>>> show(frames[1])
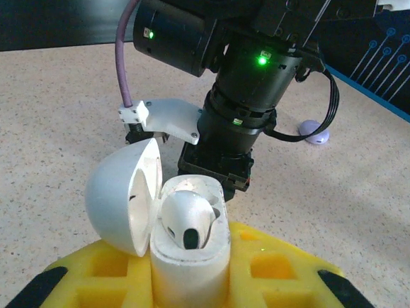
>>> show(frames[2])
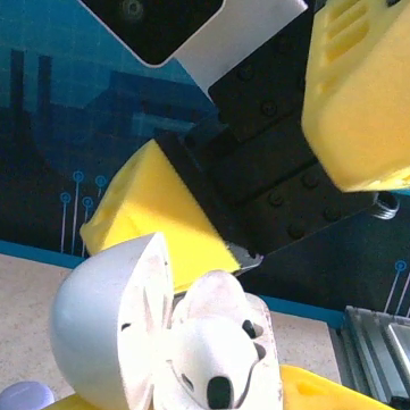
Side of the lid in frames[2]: left.
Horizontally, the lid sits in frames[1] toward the left.
